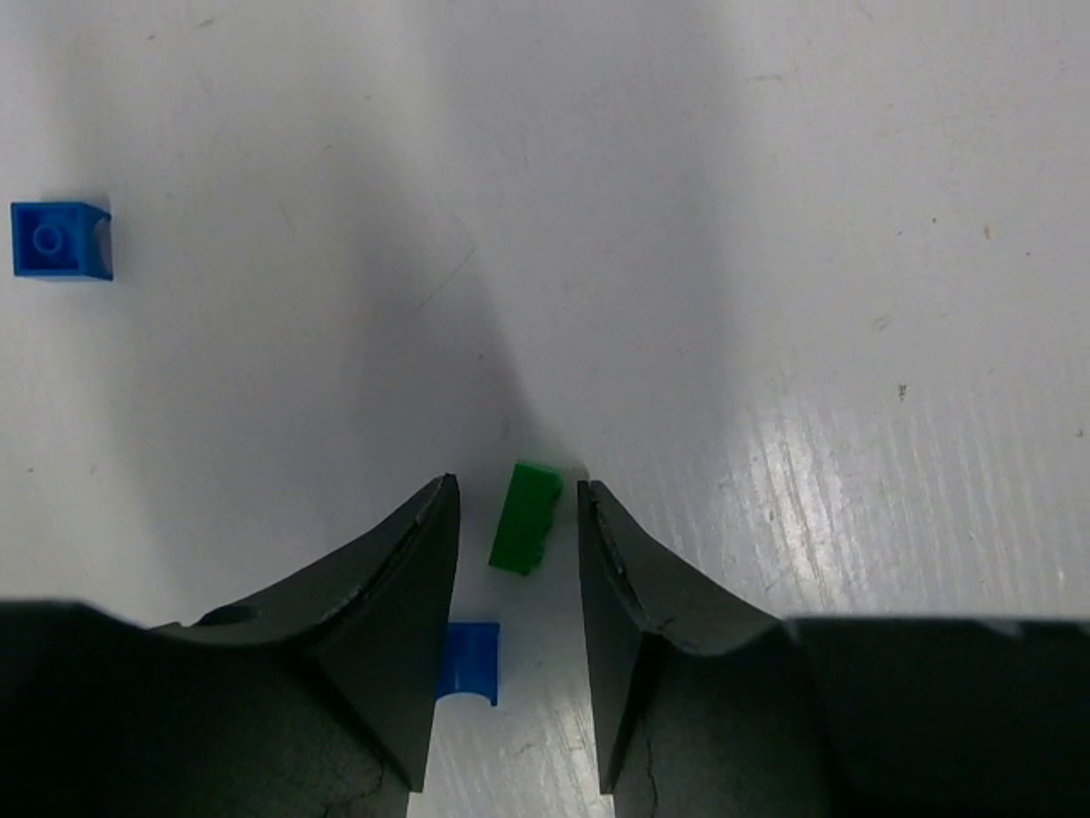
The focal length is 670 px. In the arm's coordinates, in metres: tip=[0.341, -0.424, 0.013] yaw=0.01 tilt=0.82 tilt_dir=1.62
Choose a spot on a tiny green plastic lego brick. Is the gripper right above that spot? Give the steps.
Tiny green plastic lego brick: pixel (535, 486)
Spot straight below the gripper: (516, 492)
Offset right in the image ≈ 0.005 m
Offset up in the image ≈ 0.002 m
Image right, in the arm's axes = (cos(yaw), sin(yaw)) = (cos(0.01), sin(0.01)) = (1.000, 0.010)
Image up, in the arm's axes = (-sin(yaw), cos(yaw)) = (-0.010, 1.000)
Move = offset right · image right + offset up · image up = 0.005 · (1.000, 0.010) + 0.002 · (-0.010, 1.000) = (0.005, 0.002) m
Goal = tip + move = (0.341, -0.424) + (0.005, 0.002) = (0.346, -0.422) m
Length of the move = √(0.005² + 0.002²) = 0.005 m
Lined up (within 0.02 m)? 0.005 < 0.02, so yes
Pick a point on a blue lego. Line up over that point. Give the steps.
Blue lego: pixel (58, 237)
Spot straight below the gripper: (516, 492)
Offset right in the image ≈ -0.098 m
Offset up in the image ≈ 0.055 m
Image right, in the arm's axes = (cos(yaw), sin(yaw)) = (cos(0.01), sin(0.01)) = (1.000, 0.010)
Image up, in the arm's axes = (-sin(yaw), cos(yaw)) = (-0.010, 1.000)
Move = offset right · image right + offset up · image up = -0.098 · (1.000, 0.010) + 0.055 · (-0.010, 1.000) = (-0.099, 0.054) m
Goal = tip + move = (0.341, -0.424) + (-0.099, 0.054) = (0.242, -0.370) m
Length of the move = √((-0.099)² + 0.054²) = 0.113 m
Lined up already (within 0.02 m)? 0.113 ≥ 0.02, so no
